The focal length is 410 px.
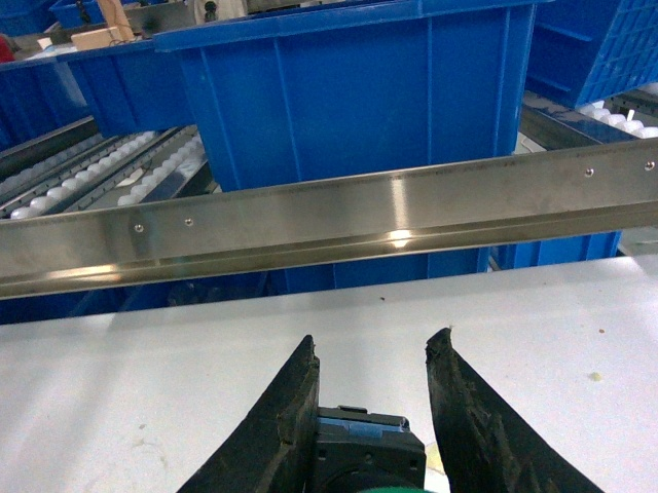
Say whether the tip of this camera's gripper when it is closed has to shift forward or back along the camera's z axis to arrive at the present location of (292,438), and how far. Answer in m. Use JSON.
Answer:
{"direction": "back", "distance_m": 0.032}

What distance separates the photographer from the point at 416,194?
0.412m

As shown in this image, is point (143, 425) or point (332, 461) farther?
point (143, 425)

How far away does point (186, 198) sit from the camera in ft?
1.364

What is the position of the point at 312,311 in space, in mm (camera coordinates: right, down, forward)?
(-27, 71, 516)

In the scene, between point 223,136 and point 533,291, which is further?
point 533,291

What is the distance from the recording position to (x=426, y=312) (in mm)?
491

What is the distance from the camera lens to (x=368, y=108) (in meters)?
0.392

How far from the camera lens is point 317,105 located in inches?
15.35

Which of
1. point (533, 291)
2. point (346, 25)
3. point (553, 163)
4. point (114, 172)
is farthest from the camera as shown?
point (114, 172)

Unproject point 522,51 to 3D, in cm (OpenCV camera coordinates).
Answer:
(17.0, -18.3, 36.8)

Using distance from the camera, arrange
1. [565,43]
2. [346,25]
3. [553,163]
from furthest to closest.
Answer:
[565,43]
[553,163]
[346,25]

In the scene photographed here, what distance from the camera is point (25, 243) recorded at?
452 mm

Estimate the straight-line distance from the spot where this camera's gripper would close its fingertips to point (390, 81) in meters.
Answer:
0.334

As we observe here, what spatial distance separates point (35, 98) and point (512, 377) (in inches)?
43.34

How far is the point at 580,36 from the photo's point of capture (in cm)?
55.4

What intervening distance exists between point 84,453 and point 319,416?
43.1 cm

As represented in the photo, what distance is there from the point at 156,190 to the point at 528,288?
46.8 cm

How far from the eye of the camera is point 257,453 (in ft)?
0.213

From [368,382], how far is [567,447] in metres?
0.185

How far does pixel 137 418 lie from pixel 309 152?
0.333 metres

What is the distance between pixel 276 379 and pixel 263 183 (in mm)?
374

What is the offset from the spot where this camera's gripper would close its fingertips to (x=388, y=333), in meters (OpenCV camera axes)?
(0.054, 0.067, 0.374)

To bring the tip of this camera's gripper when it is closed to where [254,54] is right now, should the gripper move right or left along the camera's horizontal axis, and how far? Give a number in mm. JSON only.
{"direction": "left", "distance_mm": 79}

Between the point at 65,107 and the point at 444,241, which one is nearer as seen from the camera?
the point at 444,241

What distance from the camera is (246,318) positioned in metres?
0.522

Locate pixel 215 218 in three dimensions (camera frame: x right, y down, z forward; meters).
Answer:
(-0.122, -0.038, 0.426)
